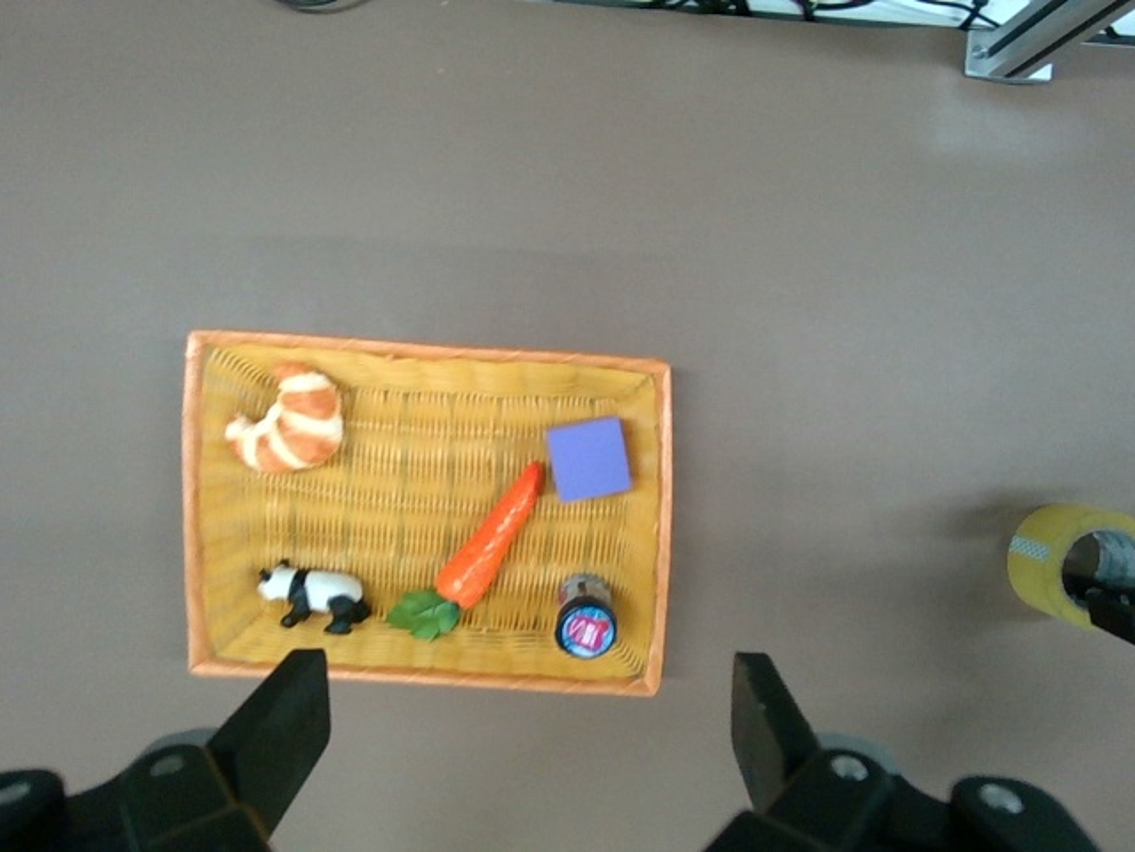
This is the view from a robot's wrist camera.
Operator: Work out the camera-relative left/right, up/down and forward/back move that takes the yellow-orange woven tray located at (x=444, y=425) to the spot where the yellow tape roll located at (x=1050, y=531) is.
a) left: 0.550 metres, down: 0.097 metres, back: 0.003 metres b) right: 0.550 metres, up: 0.097 metres, back: 0.003 metres c) left: 0.550 metres, up: 0.097 metres, back: 0.003 metres d) right: 0.550 metres, down: 0.097 metres, back: 0.003 metres
Robot: d
Operator: Is the yellow-orange woven tray located at (x=444, y=425) narrow enough to go between the gripper's fingers at their full opening of 0.49 metres?
a) Yes b) No
Robot: a
Operator: For the yellow tape roll, the stationary target, which direction must the croissant be moved horizontally in the image?
a) left b) right
Robot: b
